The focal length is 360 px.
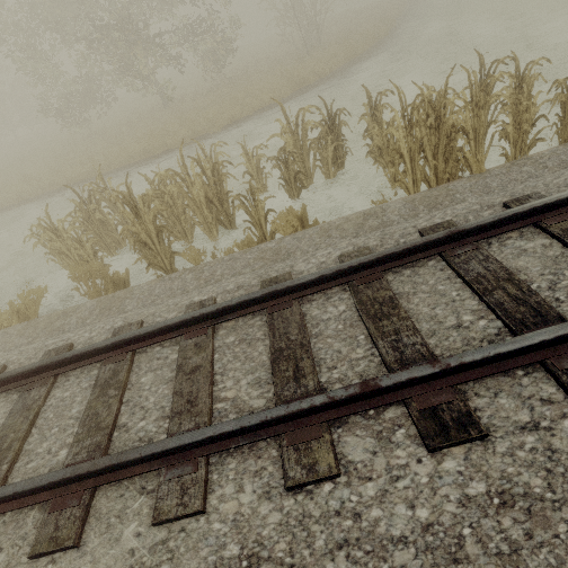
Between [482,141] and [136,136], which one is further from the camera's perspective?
[136,136]

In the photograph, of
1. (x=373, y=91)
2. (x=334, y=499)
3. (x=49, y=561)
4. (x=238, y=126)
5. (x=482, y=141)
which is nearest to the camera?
(x=334, y=499)

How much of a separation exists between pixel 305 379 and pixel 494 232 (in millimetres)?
2530

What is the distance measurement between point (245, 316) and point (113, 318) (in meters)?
2.22

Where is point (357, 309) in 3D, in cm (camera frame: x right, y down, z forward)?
(73, 25, 356)

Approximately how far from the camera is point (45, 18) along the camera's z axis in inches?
745

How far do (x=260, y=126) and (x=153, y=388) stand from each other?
42.4ft

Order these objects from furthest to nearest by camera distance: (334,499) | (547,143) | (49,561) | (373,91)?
1. (373,91)
2. (547,143)
3. (49,561)
4. (334,499)

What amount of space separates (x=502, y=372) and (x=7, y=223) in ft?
58.6

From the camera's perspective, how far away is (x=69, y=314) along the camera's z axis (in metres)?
5.65

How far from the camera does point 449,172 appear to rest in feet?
19.7

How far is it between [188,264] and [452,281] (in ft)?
17.2

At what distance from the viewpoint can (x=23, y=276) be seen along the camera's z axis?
9.61m

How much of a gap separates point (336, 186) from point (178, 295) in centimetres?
480

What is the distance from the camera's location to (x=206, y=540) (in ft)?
7.72

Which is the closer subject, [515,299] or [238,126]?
[515,299]

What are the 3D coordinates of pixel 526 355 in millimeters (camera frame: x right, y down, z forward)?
(1763, 523, 2624)

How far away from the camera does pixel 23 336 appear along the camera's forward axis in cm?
557

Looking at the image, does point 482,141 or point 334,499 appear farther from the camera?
point 482,141

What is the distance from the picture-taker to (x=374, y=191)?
758 cm

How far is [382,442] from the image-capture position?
252cm

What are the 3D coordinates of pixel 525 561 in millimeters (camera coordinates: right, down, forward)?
(1320, 1520, 1945)
